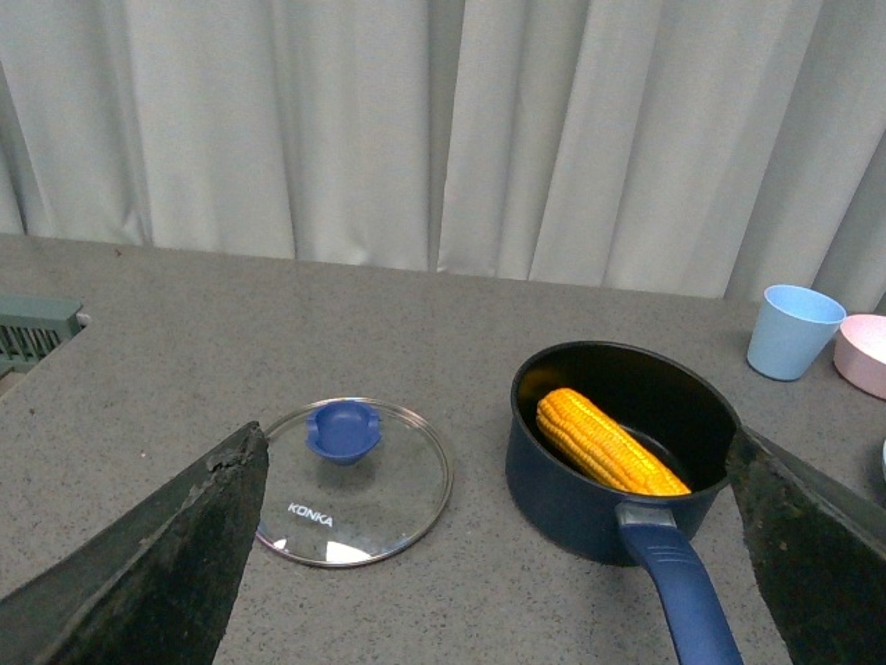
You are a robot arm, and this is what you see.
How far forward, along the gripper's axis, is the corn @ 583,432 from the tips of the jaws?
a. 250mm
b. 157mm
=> a. 250mm
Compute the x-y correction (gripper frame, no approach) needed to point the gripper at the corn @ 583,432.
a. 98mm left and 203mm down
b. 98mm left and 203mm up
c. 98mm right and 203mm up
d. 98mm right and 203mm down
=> d. 98mm right and 203mm down
